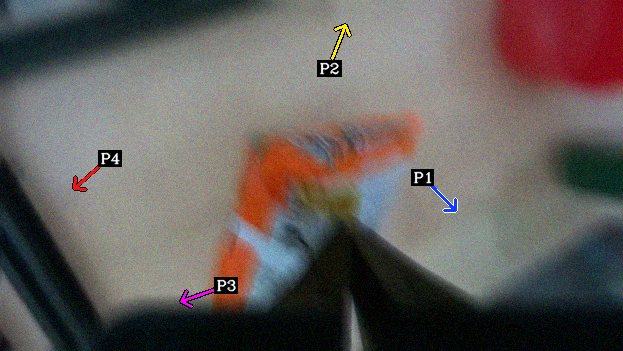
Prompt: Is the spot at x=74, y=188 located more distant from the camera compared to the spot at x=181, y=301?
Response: no

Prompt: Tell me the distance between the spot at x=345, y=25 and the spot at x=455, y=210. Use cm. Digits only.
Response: 16.4

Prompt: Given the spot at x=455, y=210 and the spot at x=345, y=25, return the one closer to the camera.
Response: spot at x=345, y=25

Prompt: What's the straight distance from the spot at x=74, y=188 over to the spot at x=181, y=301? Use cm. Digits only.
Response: 10.0

